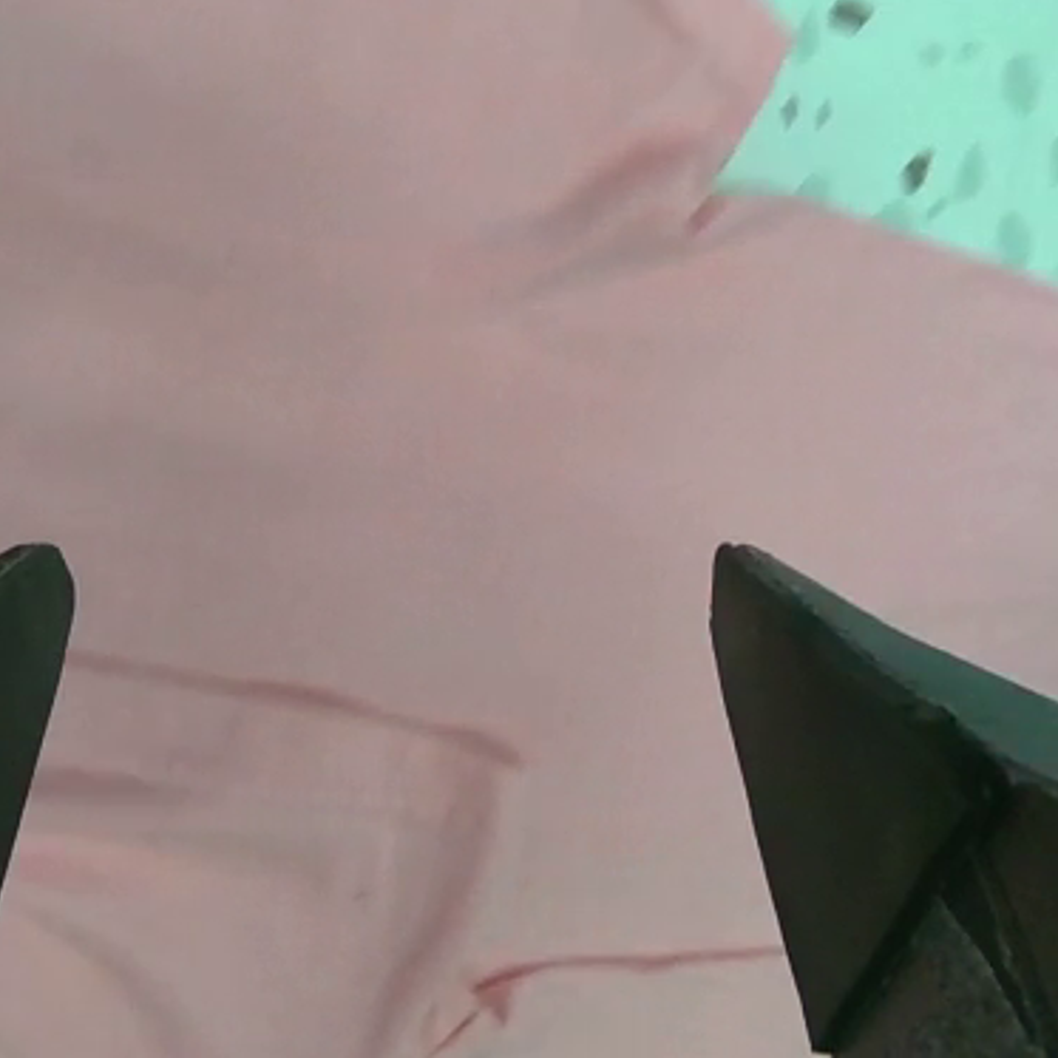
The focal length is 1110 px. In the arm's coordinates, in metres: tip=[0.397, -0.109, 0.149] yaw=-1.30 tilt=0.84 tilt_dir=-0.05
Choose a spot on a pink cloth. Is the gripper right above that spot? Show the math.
Pink cloth: pixel (236, 228)
Going straight down, the gripper lands at: (230, 456)
Offset right in the image ≈ 0.002 m
Offset up in the image ≈ 0.055 m
Image right, in the arm's axes = (cos(yaw), sin(yaw)) = (cos(-1.30), sin(-1.30)) = (0.267, -0.964)
Image up, in the arm's axes = (-sin(yaw), cos(yaw)) = (0.964, 0.267)
Move = offset right × image right + offset up × image up = 0.002 × (0.267, -0.964) + 0.055 × (0.964, 0.267) = (0.054, 0.013) m
New position = tip + move = (0.397, -0.109) + (0.054, 0.013) = (0.451, -0.096) m
Distance to move = √(0.054² + 0.013²) = 0.056 m
Lined up (within 0.02 m)? 0.056 ≥ 0.02, so no
